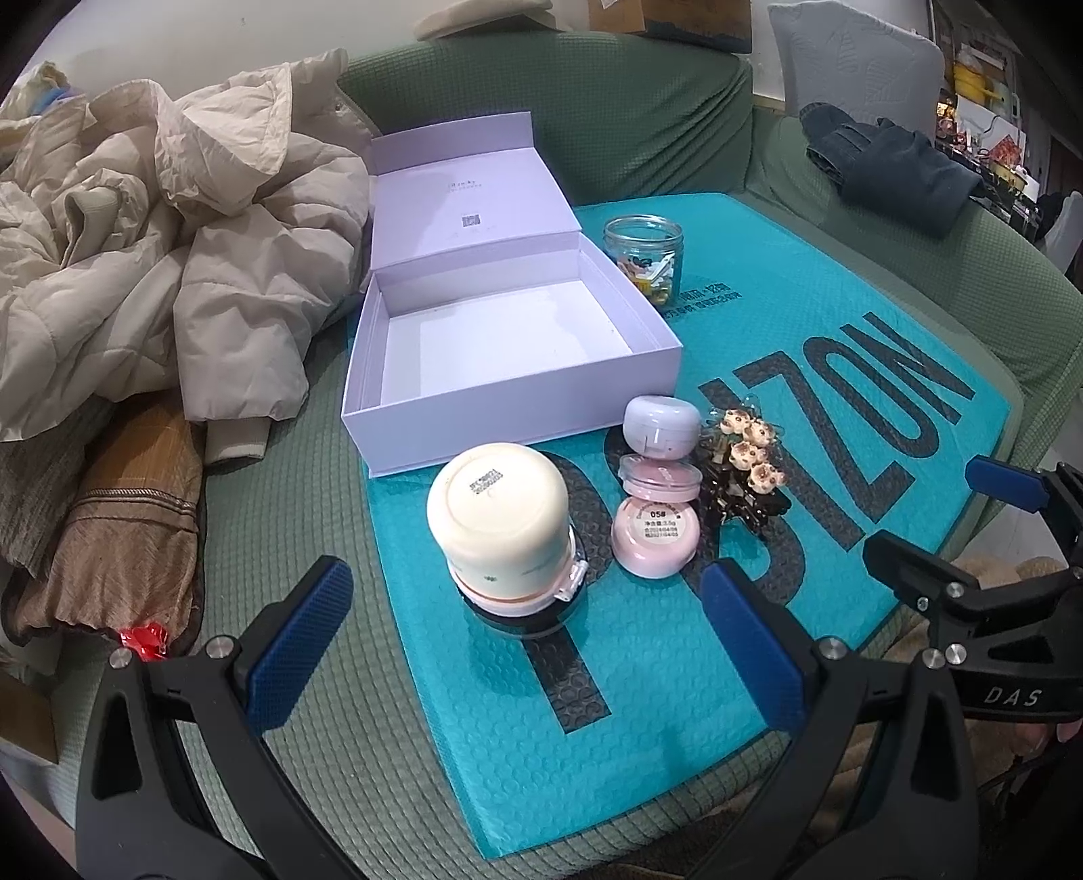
- Suppose the open lilac box at x=501, y=353 doesn't move. Would the flower hair clip have to travel farther from the camera or closer to the camera to reach it?
[A] closer
[B] farther
- [B]
- Imagine someone sliding the small lilac case at x=662, y=426 over to the cream jar. Right or left, in the image?
[A] right
[B] left
- [B]
- The flower hair clip is fixed in place; which horizontal direction should the cream jar be shifted to reach it?
[A] left
[B] right
- [B]
